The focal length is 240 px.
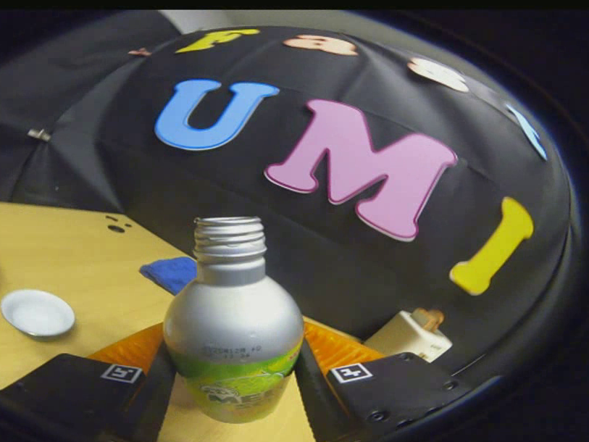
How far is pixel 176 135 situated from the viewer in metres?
0.49

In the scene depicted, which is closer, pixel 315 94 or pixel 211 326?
pixel 211 326

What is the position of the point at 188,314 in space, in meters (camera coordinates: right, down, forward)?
(-0.040, 0.042, 0.076)

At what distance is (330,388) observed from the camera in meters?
0.06

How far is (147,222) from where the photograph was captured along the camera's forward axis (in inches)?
22.96

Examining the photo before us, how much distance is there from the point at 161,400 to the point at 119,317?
262 millimetres

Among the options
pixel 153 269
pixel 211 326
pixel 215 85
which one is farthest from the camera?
pixel 215 85

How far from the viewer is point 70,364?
1.44 inches

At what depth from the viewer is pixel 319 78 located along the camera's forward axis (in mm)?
478

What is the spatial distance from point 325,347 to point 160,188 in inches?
24.35

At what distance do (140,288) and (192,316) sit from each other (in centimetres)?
34.7

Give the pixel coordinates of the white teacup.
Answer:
[38, 313]

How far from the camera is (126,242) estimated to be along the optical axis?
0.44 meters

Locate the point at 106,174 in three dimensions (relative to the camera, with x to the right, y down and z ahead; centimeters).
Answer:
(-54.1, -17.5, 49.2)

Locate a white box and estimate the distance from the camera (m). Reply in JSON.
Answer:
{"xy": [411, 335], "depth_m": 0.416}

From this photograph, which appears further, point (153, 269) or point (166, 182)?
point (166, 182)

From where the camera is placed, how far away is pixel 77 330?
0.14 m

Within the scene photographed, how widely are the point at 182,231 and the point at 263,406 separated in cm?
56.9

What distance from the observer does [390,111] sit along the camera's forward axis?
1.550 feet
